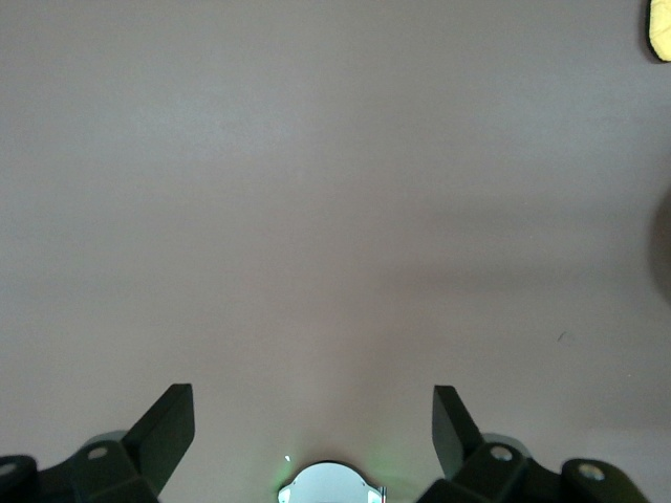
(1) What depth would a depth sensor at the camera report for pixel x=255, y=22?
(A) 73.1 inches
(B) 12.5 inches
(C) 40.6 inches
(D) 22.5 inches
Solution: D
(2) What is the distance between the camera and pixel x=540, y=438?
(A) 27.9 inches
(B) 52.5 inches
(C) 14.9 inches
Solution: A
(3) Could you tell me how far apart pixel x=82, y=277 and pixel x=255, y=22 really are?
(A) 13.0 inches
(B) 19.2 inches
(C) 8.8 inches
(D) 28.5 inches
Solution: B
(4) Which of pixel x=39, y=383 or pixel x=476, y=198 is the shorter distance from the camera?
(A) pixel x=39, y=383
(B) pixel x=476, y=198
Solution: B
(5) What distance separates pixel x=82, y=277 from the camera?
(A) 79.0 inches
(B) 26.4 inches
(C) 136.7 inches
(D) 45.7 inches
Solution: B
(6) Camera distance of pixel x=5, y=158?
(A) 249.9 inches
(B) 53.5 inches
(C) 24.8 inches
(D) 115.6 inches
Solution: C
